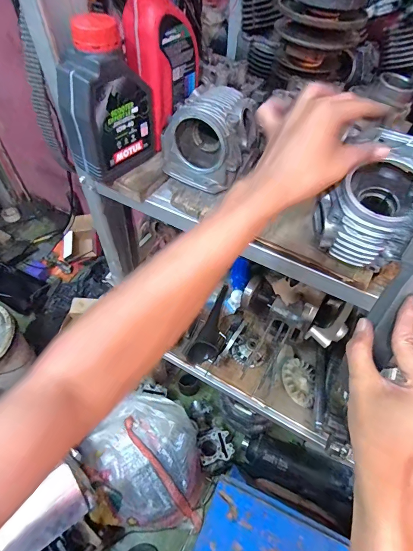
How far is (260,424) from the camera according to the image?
122.0cm

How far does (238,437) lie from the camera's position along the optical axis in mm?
1225

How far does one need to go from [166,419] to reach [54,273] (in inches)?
37.92

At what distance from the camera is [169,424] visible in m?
1.121

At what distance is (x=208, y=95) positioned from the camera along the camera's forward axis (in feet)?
1.569

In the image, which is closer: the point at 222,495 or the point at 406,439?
the point at 406,439

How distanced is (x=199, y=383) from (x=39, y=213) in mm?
1416

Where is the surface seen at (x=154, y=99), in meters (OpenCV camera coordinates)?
(-0.074, -0.253, 0.484)

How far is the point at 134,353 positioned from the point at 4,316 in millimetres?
1151

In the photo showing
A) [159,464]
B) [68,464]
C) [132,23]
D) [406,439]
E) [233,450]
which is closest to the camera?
[406,439]

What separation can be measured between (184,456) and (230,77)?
1057mm

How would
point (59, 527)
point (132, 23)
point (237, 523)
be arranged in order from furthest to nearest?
point (59, 527)
point (237, 523)
point (132, 23)

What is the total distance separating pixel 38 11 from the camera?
370mm

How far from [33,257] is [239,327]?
1286 millimetres

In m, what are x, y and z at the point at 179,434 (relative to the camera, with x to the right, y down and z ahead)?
(-0.090, 0.524, 1.106)

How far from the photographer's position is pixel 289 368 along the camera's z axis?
34.85 inches

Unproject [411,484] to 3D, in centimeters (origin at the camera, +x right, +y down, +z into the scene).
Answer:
(15.9, 16.2, 26.0)

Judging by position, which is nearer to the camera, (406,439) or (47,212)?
(406,439)

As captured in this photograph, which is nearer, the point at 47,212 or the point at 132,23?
the point at 132,23

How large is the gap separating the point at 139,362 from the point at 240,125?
0.350 meters

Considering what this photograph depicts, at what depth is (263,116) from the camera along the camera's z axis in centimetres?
35.3

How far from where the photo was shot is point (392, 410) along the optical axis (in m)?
0.259

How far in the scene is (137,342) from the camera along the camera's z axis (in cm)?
29.1
